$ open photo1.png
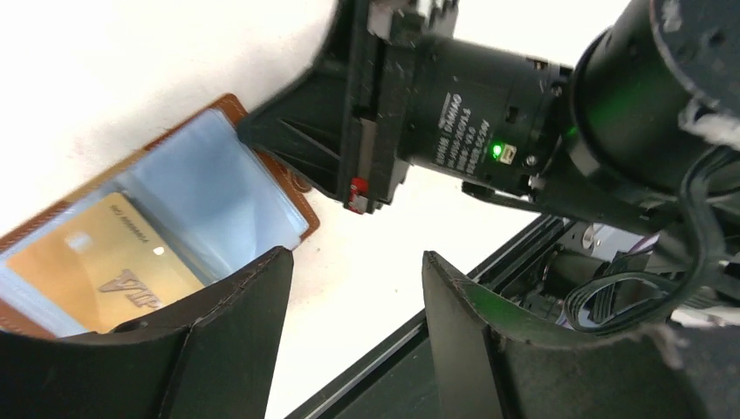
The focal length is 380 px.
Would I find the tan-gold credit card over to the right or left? left
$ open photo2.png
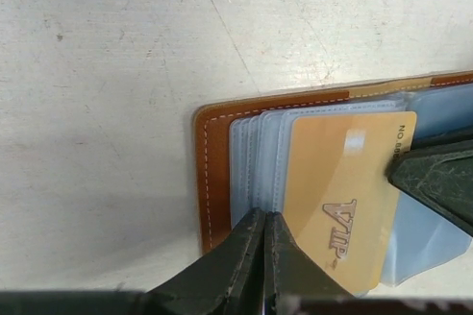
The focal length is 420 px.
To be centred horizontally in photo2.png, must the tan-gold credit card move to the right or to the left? left
